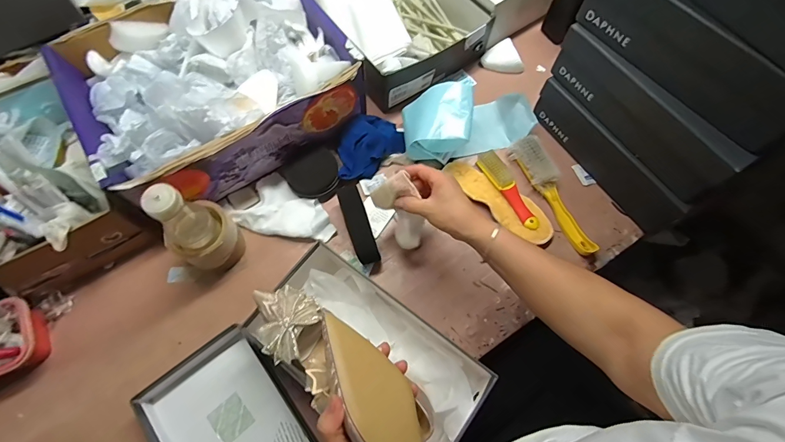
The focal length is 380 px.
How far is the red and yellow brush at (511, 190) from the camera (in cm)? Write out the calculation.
Edge pixels: (482, 153), (538, 227)
Actual size parallel to the image plane ≈ 15.8 cm
Size in the image = √((538 - 482)² + (227 - 153)²) = 93 px
Depth = focal length · actual size / size in the image = 380 · 15.8 / 93 = 64.6 cm
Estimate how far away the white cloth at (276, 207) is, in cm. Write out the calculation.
Edge pixels: (256, 183), (331, 236)
Actual size parallel to the image plane ≈ 15.4 cm
Size in the image = √((331 - 256)² + (236 - 183)²) = 92 px
Depth = focal length · actual size / size in the image = 380 · 15.4 / 92 = 63.6 cm
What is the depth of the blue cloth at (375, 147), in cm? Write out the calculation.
Edge pixels: (337, 147), (405, 147)
Actual size parallel to the image plane ≈ 11.9 cm
Size in the image = 405 - 337 = 68 px
Depth = focal length · actual size / size in the image = 380 · 11.9 / 68 = 66.5 cm
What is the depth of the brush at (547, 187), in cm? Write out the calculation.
Edge pixels: (518, 140), (592, 254)
Actual size parallel to the image plane ≈ 23.0 cm
Size in the image = √((592 - 518)² + (254 - 140)²) = 136 px
Depth = focal length · actual size / size in the image = 380 · 23.0 / 136 = 64.3 cm
